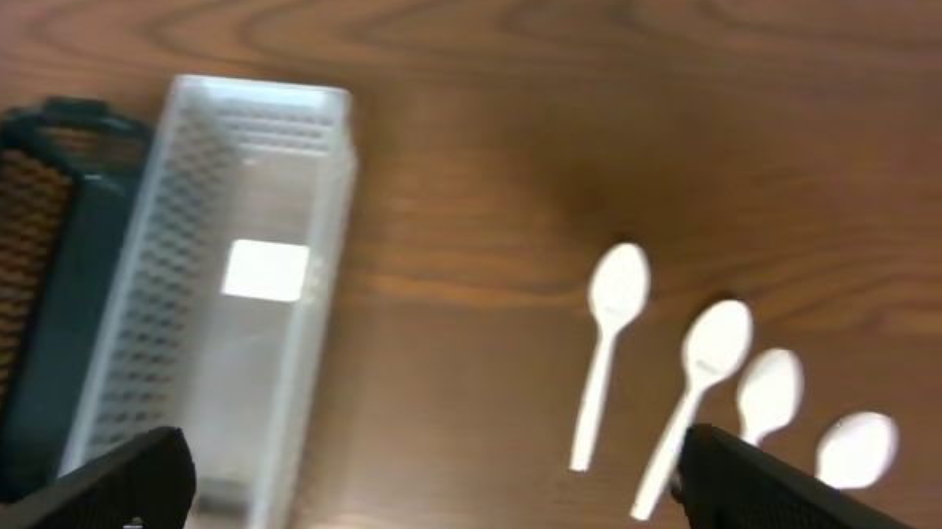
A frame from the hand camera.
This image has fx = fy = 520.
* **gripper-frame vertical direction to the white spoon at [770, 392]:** Down.
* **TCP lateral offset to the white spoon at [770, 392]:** Right: 24.7 cm.
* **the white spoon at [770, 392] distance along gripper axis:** 23.3 cm.
